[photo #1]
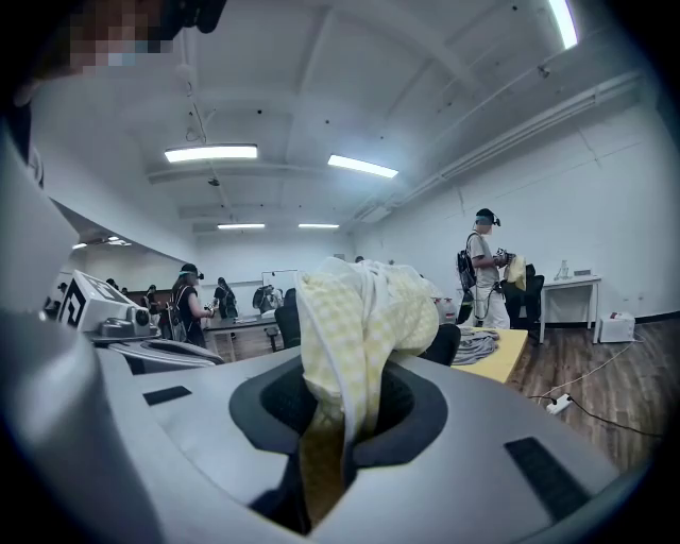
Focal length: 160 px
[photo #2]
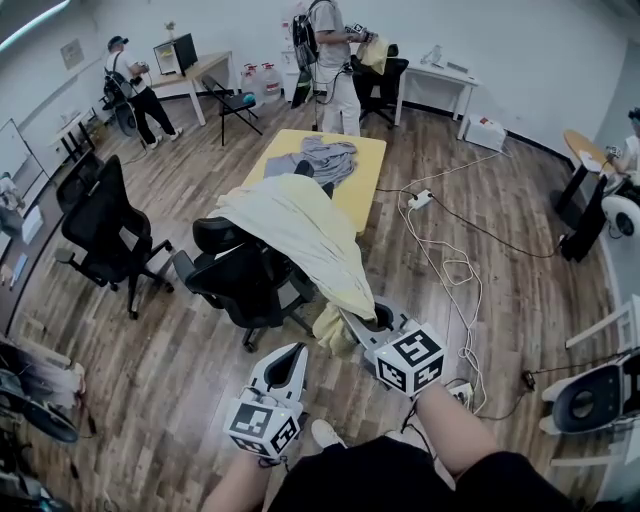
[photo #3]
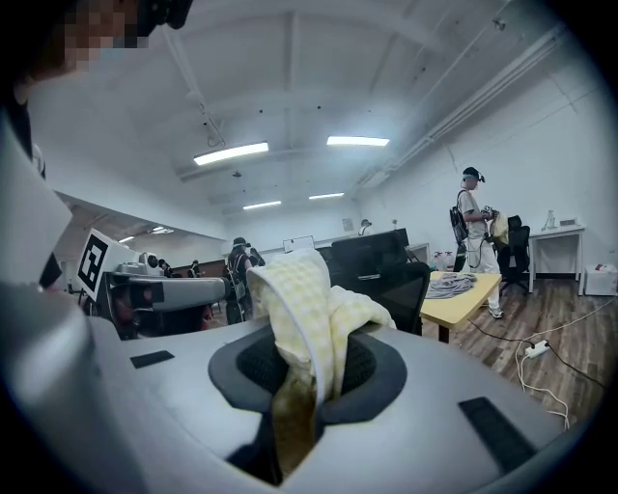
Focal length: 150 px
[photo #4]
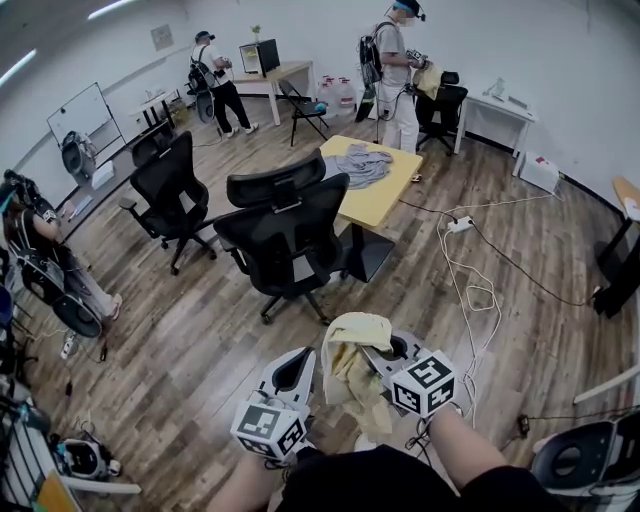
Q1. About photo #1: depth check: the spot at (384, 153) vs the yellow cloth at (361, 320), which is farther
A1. The spot at (384, 153)

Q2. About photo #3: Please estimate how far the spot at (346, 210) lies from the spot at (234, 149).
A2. 4.7 m

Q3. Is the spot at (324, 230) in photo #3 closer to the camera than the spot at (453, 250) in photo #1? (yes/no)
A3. No

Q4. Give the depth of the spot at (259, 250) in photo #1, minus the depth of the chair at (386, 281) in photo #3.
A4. 4.4 m

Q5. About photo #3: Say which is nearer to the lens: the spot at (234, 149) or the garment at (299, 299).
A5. The garment at (299, 299)

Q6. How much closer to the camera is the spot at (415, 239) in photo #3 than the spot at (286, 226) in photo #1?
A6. 1.7 m

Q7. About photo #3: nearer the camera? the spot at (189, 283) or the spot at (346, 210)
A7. The spot at (189, 283)

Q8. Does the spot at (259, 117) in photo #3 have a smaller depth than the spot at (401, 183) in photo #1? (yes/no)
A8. Yes

